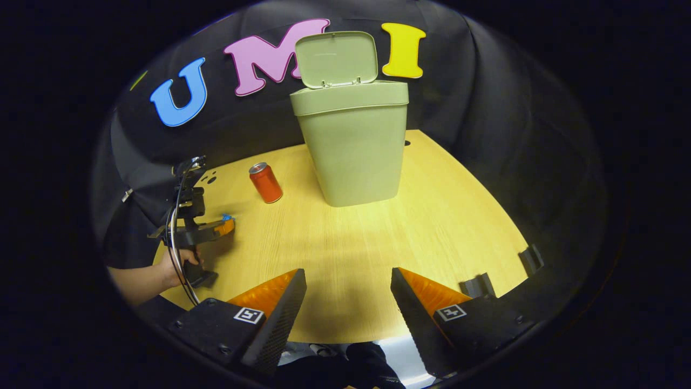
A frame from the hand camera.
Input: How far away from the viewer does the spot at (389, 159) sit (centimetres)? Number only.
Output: 30.7
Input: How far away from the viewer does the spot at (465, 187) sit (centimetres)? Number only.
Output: 37.8
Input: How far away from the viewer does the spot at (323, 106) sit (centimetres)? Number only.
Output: 21.8
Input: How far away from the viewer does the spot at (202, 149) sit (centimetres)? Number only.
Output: 57.8
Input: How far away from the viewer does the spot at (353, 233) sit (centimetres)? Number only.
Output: 33.9
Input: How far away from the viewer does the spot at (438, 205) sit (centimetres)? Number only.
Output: 35.4
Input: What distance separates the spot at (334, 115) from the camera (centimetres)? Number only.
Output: 23.2
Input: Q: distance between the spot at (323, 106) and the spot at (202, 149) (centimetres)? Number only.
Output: 74.6
